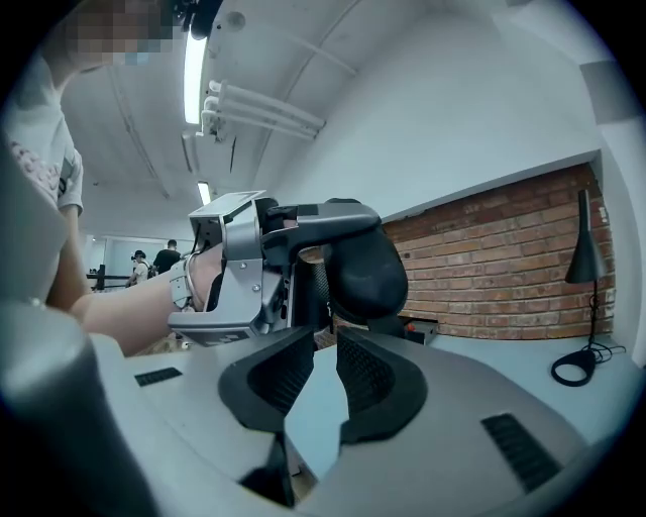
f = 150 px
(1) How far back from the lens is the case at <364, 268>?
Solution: 12.2 cm.
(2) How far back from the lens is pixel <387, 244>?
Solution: 13.3 cm.
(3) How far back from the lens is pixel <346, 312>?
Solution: 12.4 cm.
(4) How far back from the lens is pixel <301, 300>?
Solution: 14.9 cm.
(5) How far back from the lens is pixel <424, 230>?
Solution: 77.6 cm.
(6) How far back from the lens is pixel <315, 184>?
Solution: 171.8 cm.
